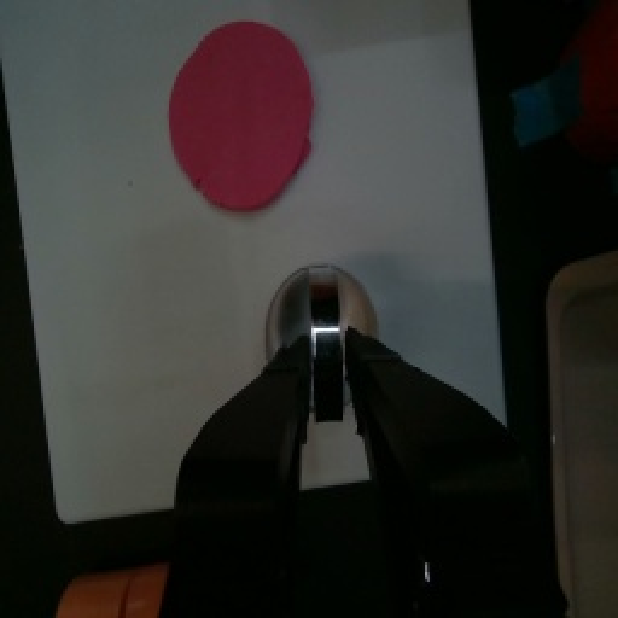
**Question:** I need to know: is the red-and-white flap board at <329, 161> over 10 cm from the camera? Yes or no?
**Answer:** Not visible

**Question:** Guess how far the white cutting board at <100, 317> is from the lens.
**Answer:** 22.0 cm

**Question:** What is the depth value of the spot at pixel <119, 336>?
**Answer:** 22.0 cm

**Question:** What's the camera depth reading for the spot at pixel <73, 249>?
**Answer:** 22.0 cm

